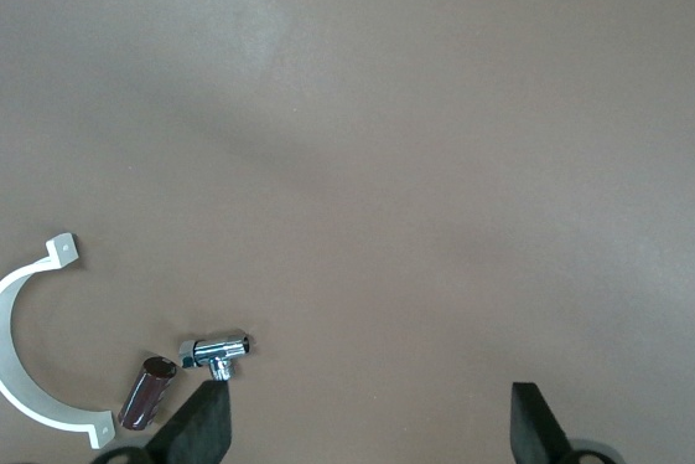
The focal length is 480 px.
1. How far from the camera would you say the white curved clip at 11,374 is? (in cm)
44.2
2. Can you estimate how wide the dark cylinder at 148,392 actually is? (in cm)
2.7
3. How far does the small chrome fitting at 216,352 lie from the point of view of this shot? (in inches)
16.7
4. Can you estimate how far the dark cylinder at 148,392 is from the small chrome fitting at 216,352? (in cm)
7.3
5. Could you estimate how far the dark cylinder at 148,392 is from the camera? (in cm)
42.6
